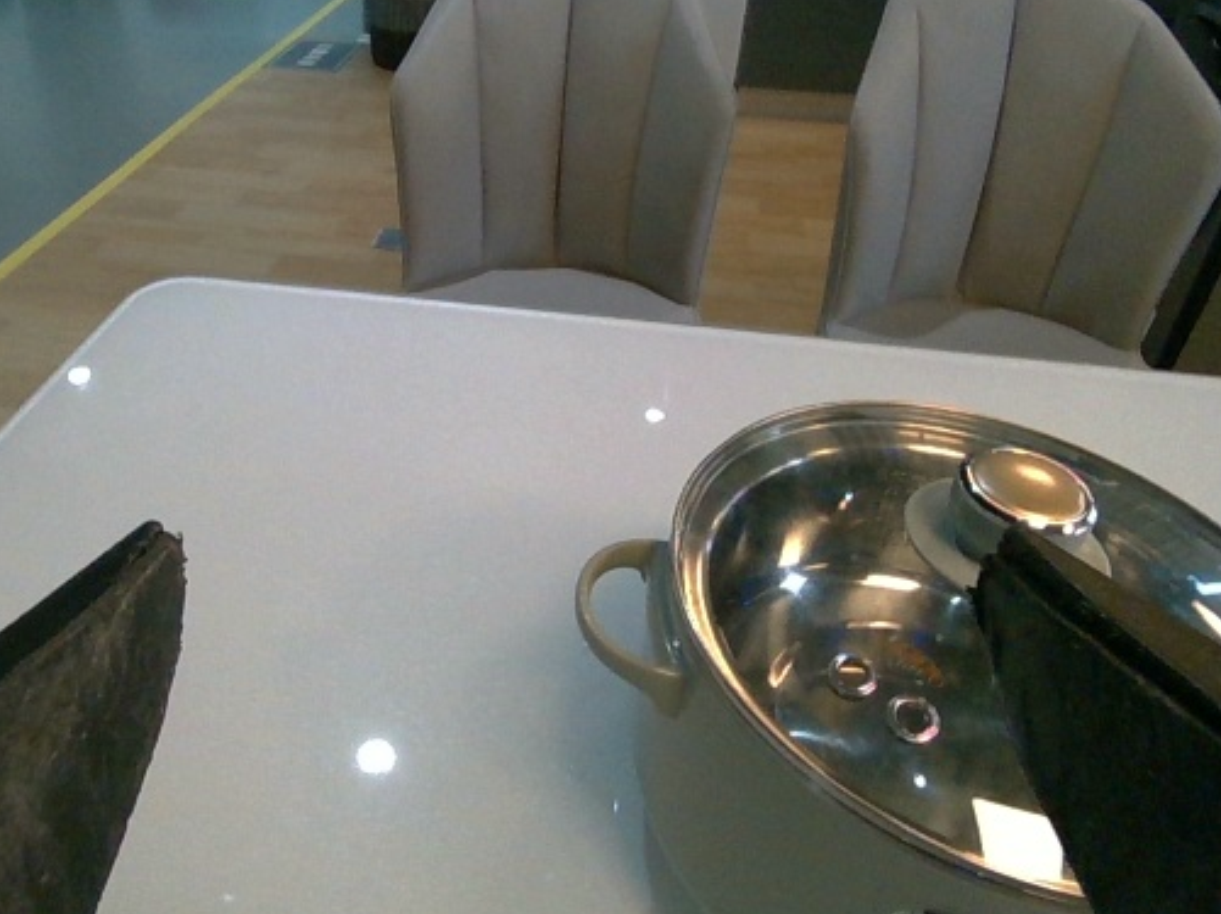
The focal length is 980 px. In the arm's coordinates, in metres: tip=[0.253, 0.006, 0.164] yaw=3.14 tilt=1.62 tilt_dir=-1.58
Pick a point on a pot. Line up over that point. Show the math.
Pot: at (783, 773)
Going straight down, the gripper lands: below the image
Error right in the image ~ 0.096 m
Error up in the image ~ 0.135 m
Image right, in the arm's axes = (cos(yaw), sin(yaw)) = (cos(3.14), sin(3.14)) = (-1.000, 0.002)
Image up, in the arm's axes = (-sin(yaw), cos(yaw)) = (-0.002, -1.000)
Move = error right * image right + error up * image up = 0.096 * (-1.000, 0.002) + 0.135 * (-0.002, -1.000) = (-0.096, -0.135) m
New position = tip + move = (0.253, 0.006) + (-0.096, -0.135) = (0.157, -0.129) m
Length of the move = sqrt((-0.096)**2 + (-0.135)**2) = 0.166 m
Lined up before the move (within 0.02 m)? 0.166 >= 0.02, so no
